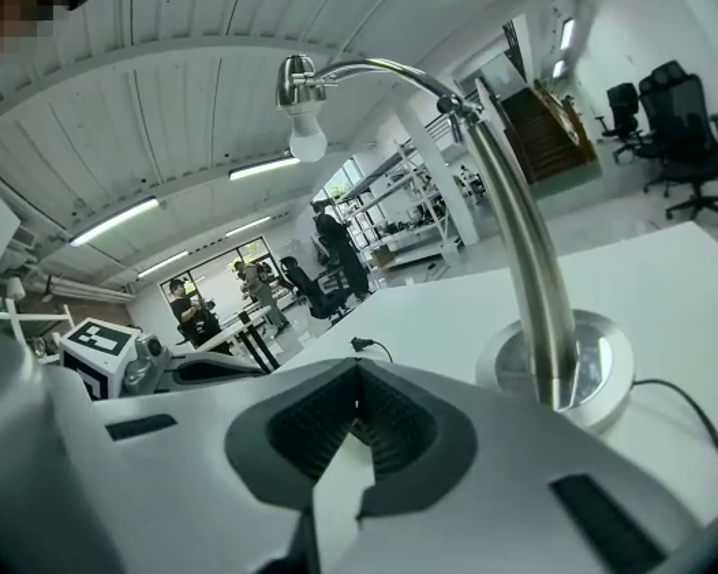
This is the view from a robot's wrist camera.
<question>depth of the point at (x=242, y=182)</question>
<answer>297 cm</answer>
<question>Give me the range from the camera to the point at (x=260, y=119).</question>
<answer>186 cm</answer>
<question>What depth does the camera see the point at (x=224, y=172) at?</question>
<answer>233 cm</answer>
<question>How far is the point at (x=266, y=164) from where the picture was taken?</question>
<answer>236 cm</answer>
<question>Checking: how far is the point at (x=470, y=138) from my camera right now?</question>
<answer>11 cm</answer>
